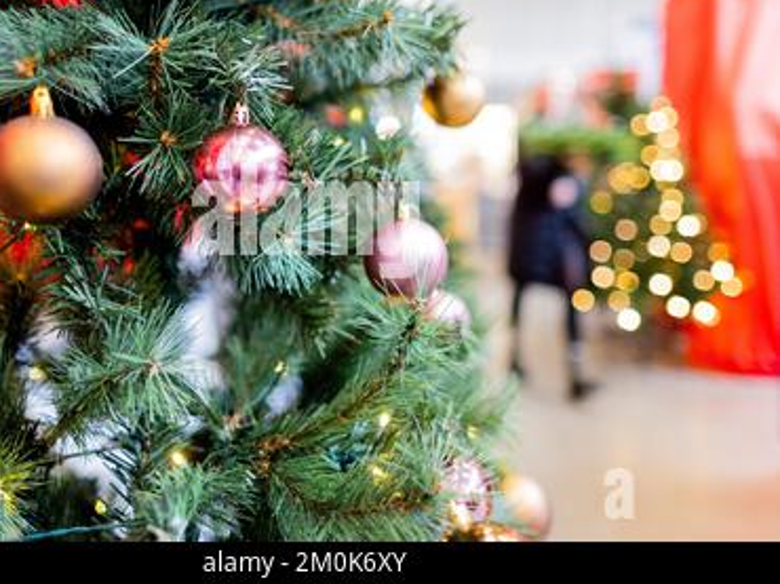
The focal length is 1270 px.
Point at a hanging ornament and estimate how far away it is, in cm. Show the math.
Location: (41, 165)
Edge pixels: (34, 91), (60, 220)
Size in the image = sqrt((60 - 34)^2 + (220 - 91)^2) = 132 px
Actual size ≈ 6.4 cm
Distance from the camera = focal length * actual size / size in the image = 1270 * 6.4 / 132 = 61.6 cm
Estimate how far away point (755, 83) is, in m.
0.88
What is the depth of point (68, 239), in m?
0.69
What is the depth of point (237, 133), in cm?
64.5
